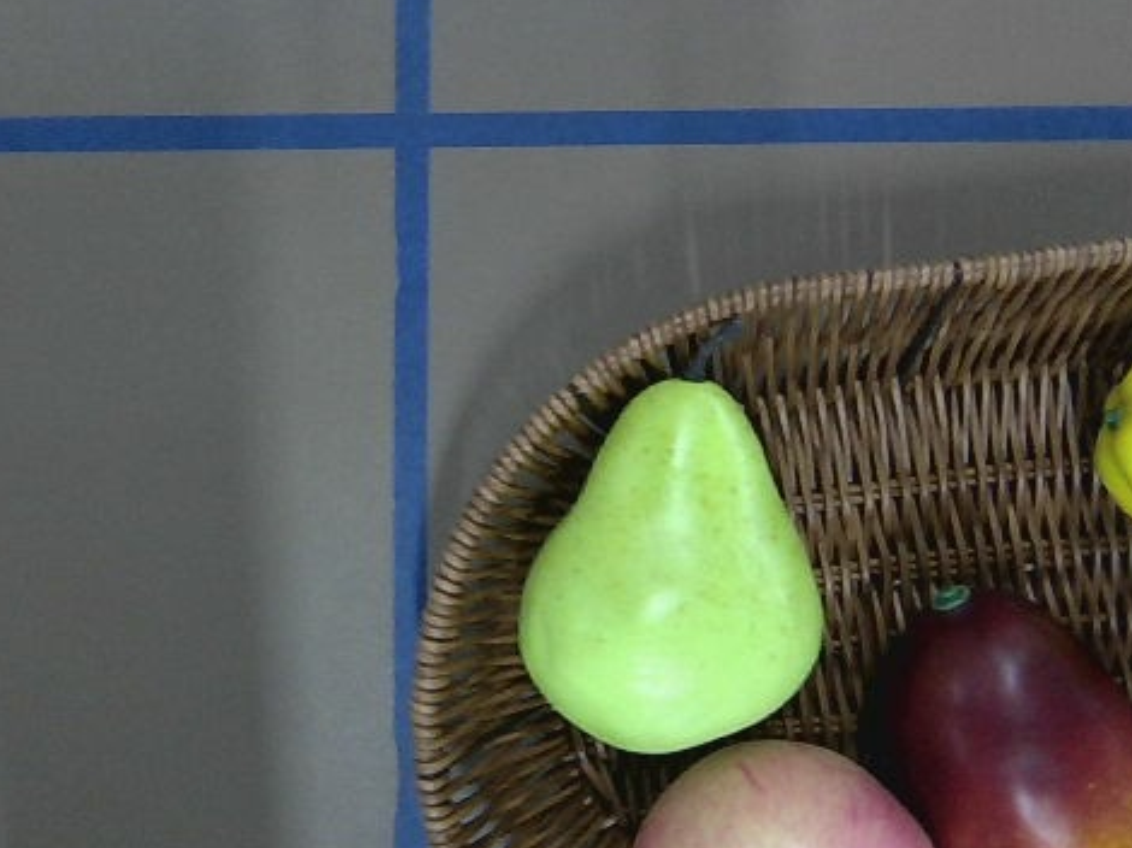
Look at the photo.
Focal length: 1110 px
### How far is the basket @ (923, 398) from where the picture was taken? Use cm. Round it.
32

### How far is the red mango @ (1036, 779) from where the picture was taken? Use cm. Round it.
27

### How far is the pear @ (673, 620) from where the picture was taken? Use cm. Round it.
26

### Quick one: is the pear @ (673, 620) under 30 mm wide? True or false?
False

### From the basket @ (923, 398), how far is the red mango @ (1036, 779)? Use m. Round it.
0.10

